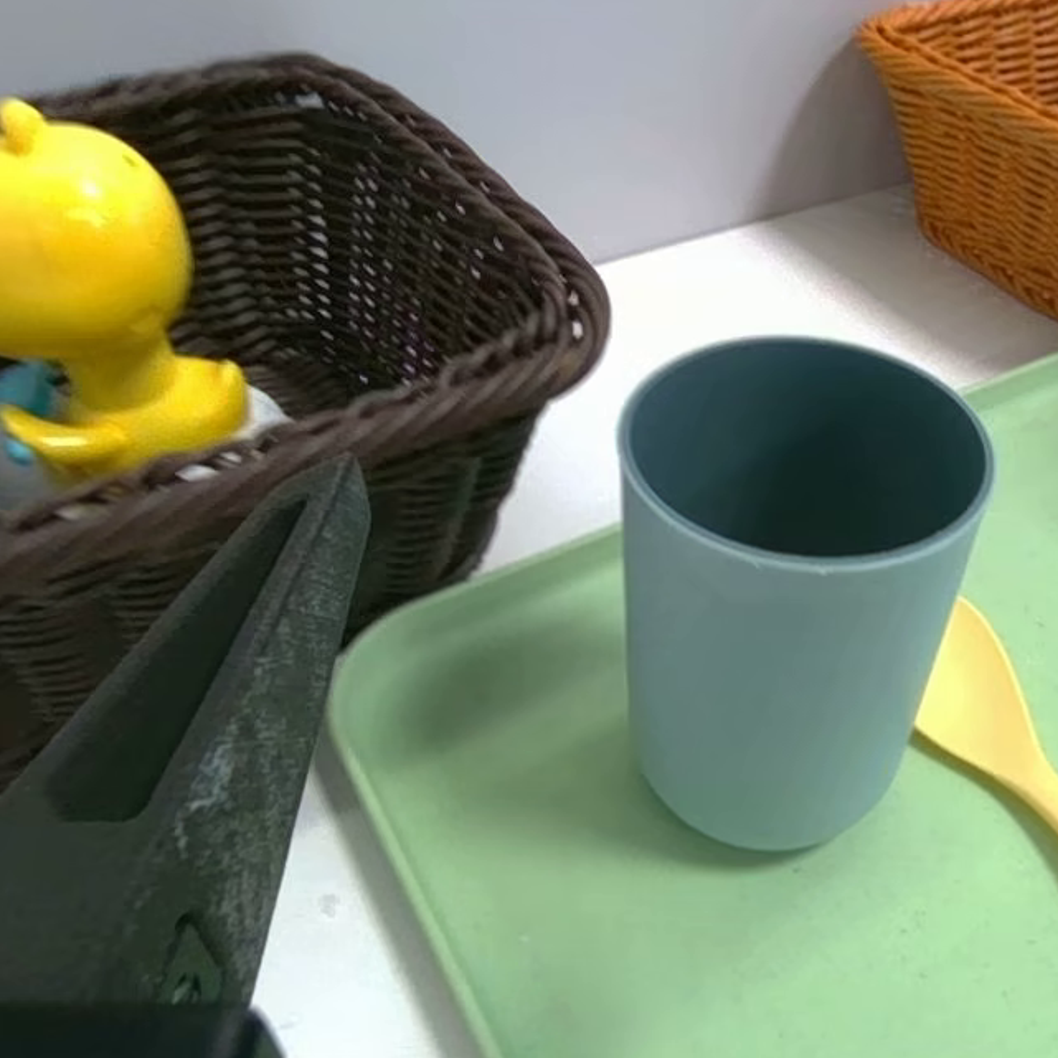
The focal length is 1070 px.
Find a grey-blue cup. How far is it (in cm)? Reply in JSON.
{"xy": [804, 459], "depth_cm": 24.5}
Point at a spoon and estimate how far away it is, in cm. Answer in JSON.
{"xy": [974, 710], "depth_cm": 28.5}
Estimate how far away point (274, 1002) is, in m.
0.228
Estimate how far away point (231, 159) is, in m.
0.343
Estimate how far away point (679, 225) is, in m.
0.480
